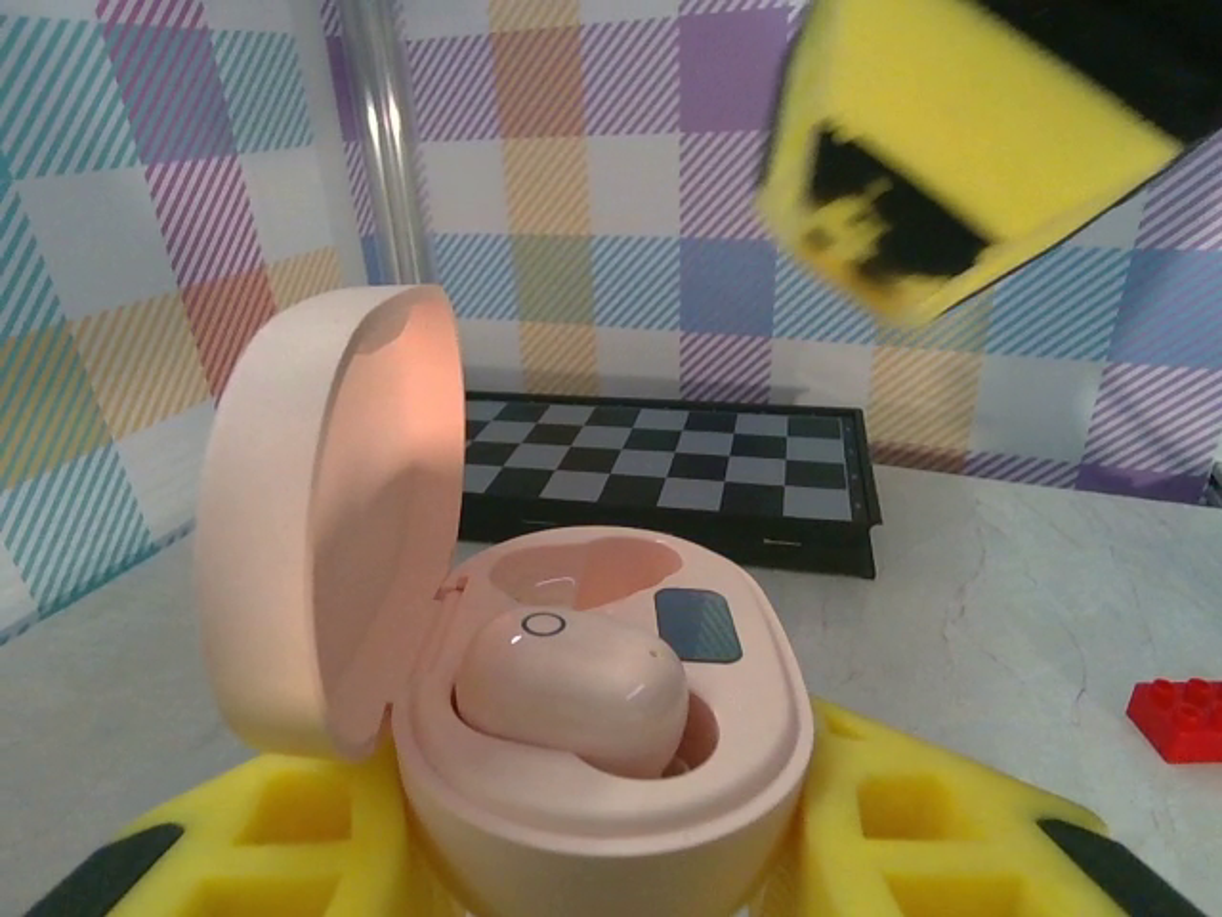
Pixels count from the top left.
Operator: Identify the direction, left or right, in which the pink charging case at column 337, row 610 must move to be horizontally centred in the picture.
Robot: right
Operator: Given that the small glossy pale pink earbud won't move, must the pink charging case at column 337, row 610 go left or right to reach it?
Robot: right
